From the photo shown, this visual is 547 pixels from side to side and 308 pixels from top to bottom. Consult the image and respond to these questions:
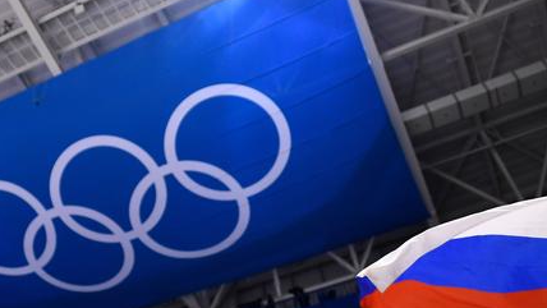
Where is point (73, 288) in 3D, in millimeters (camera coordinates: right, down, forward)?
(-6281, 4214, 17655)

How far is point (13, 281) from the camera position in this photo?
689 inches

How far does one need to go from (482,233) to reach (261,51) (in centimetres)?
991

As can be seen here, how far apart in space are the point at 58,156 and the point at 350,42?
8342 millimetres

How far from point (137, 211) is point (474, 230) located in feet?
40.3

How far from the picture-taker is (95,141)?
1515cm

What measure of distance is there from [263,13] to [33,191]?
8125mm

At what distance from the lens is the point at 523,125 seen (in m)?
18.9

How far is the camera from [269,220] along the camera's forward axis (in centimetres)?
1626

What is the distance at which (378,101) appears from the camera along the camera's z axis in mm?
14701

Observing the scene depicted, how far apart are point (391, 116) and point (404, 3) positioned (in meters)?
3.34

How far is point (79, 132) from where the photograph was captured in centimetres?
1509

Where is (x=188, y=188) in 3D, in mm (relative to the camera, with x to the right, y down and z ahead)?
(-2339, 949, 15614)

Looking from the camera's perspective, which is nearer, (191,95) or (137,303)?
(191,95)

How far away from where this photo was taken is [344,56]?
1421 centimetres

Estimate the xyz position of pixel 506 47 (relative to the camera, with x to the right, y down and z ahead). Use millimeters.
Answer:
(6946, -3163, 17419)

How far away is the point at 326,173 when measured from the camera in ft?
51.2

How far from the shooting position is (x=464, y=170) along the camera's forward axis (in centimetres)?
1970

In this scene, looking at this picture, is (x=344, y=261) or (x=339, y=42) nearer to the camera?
(x=339, y=42)

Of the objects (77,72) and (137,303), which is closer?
(77,72)

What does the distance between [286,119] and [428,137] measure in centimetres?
625
